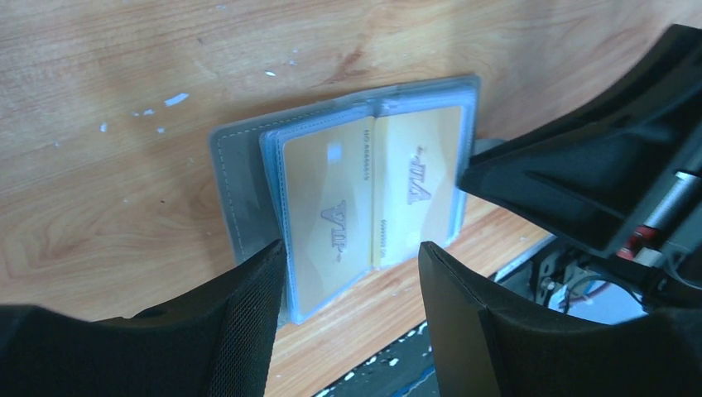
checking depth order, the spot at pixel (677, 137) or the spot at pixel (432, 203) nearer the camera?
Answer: The spot at pixel (677, 137).
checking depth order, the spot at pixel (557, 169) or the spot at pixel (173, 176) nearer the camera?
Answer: The spot at pixel (173, 176).
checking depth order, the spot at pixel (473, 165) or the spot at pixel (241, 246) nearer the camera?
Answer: The spot at pixel (241, 246).
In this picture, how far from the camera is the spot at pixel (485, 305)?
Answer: 8.0 centimetres.
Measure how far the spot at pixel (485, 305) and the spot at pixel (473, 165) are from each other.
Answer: 14.4 centimetres.
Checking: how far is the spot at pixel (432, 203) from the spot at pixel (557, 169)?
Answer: 6.6 centimetres.
